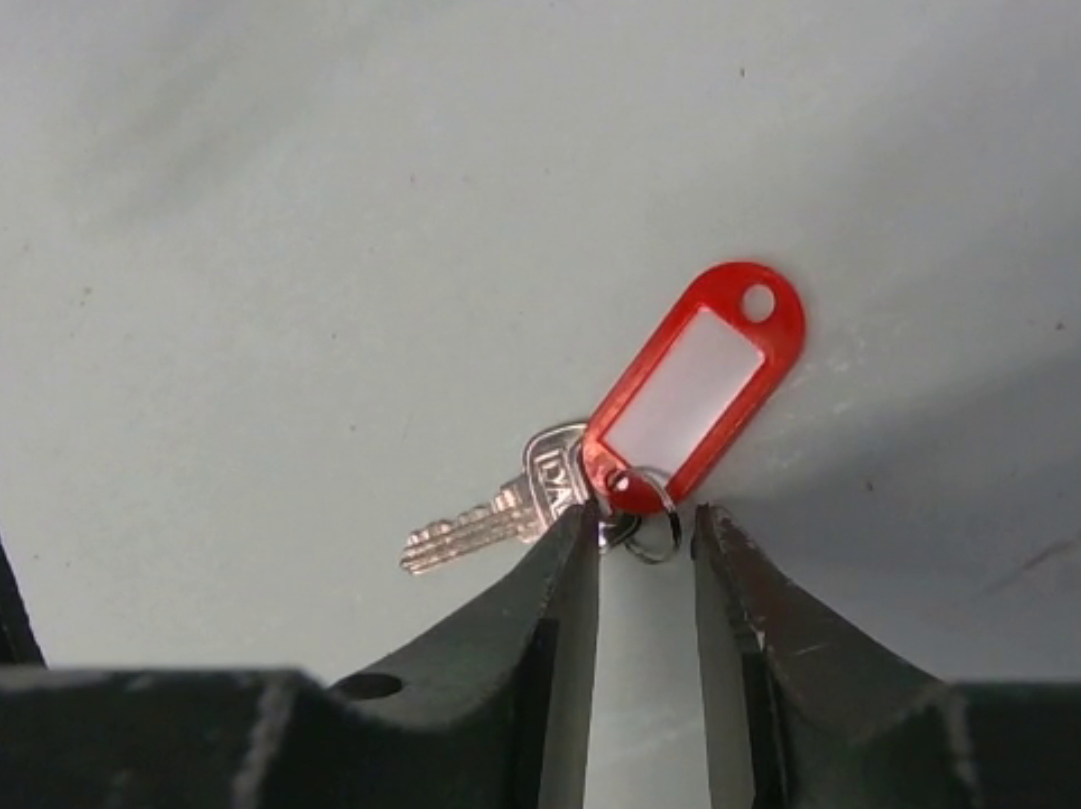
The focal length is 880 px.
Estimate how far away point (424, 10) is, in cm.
16.8
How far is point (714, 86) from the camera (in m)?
0.150
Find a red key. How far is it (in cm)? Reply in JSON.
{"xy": [725, 346], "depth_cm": 15.0}
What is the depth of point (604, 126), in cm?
15.7
